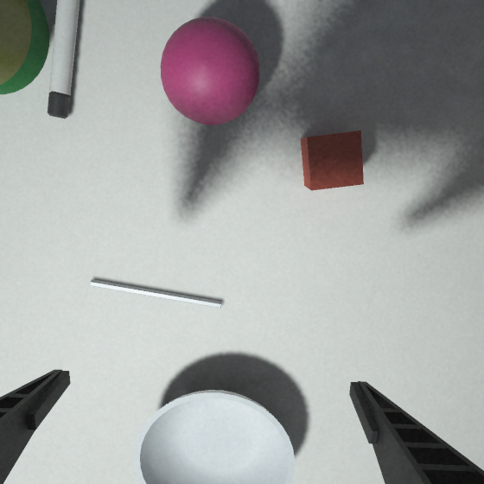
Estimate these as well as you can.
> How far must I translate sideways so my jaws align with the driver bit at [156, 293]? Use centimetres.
3.4 left
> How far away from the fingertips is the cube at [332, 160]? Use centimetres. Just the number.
10.0
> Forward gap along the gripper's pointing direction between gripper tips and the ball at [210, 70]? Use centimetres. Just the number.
3.9
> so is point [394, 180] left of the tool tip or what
No
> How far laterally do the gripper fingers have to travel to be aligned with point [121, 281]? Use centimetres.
5.3 left
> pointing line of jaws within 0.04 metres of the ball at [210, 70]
No
